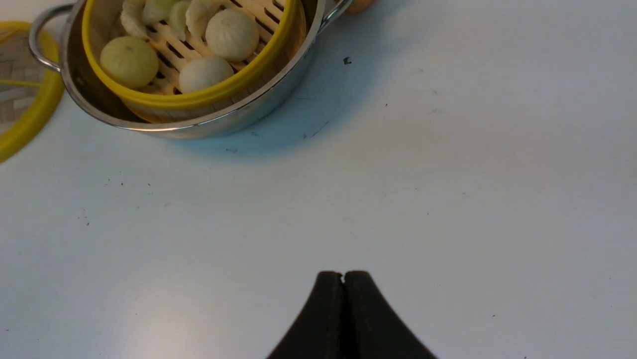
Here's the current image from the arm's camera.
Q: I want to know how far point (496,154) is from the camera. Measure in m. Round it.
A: 0.40
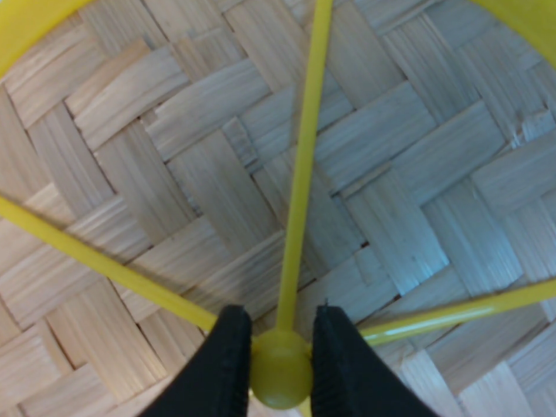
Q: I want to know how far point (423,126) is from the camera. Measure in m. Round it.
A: 0.14
